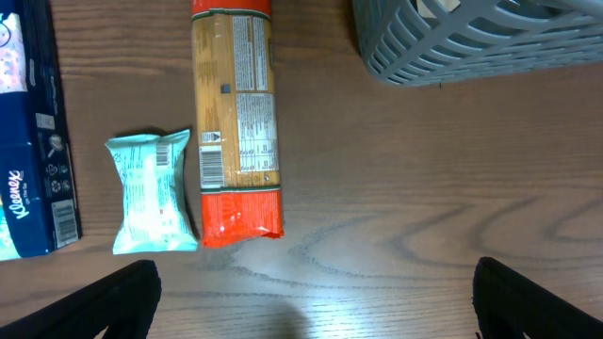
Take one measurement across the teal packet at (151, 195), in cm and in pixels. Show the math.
True span ≈ 12.3 cm
Edge pixels: (148, 134), (155, 252)
Span in the image = √((155 − 148)² + (252 − 134)²) = 118 px
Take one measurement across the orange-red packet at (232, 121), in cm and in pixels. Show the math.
True span ≈ 8.2 cm
Edge pixels: (197, 124), (276, 119)
Span in the image = √((276 − 197)² + (124 − 119)²) = 79 px
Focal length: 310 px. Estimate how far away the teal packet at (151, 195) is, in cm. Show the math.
Depth = focal length × true span ÷ span in the image = 310 × 12.3 ÷ 118 = 32.3 cm
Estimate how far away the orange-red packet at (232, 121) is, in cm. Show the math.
Depth = focal length × true span ÷ span in the image = 310 × 8.2 ÷ 79 = 32.2 cm
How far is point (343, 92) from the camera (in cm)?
35.1
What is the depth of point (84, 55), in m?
0.332
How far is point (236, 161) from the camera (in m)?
0.312
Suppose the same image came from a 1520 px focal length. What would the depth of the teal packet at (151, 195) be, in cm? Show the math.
Depth = focal length × true span ÷ span in the image = 1520 × 12.3 ÷ 118 = 158.4 cm
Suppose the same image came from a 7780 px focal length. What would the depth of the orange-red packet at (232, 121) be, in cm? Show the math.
Depth = focal length × true span ÷ span in the image = 7780 × 8.2 ÷ 79 = 807.5 cm
